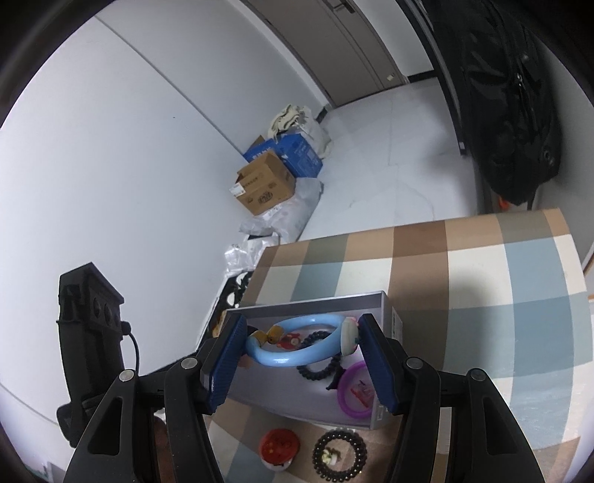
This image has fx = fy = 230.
Q: Does the gap between the lens and the point at 458,240 exceed 0.44 m? True or false?
A: false
Q: Check whether the distance from the camera to the point at 179,436 is below 0.028 m. True or false?
A: false
Q: please estimate depth for the point at 297,285
A: approximately 0.300 m
Q: Along the viewing direction, how far away is the point at 464,174?
A: approximately 0.706 m
Q: distance the point at 204,108 and the point at 179,436
A: approximately 1.439 m
Q: Camera-to-point at 412,302 range?
A: approximately 0.195 m
